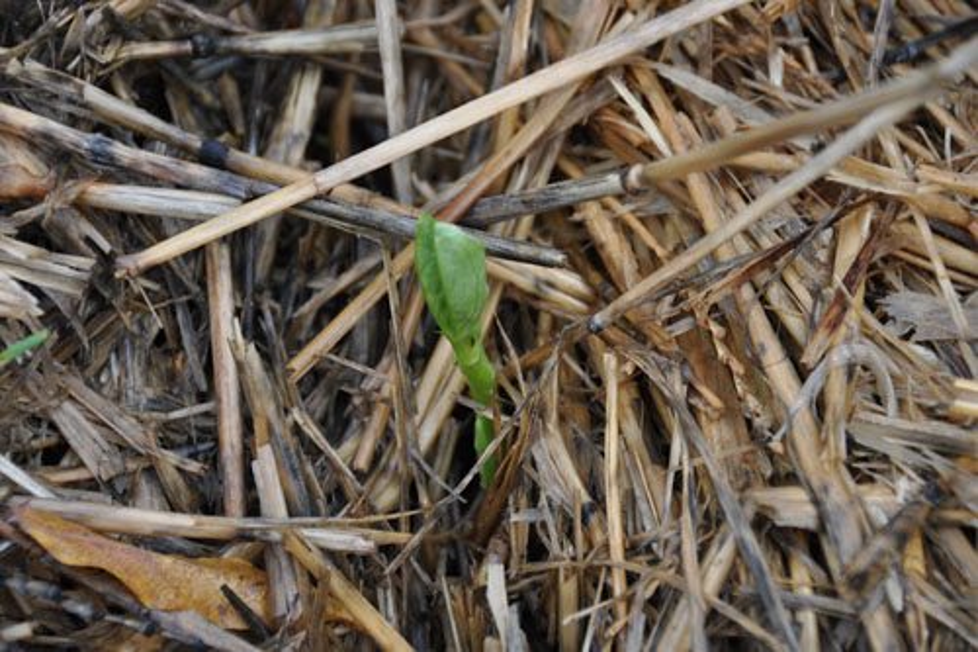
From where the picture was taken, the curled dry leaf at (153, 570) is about 22.4cm away.
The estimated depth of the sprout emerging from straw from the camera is 23.5cm.
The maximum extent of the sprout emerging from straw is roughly 5.1cm.
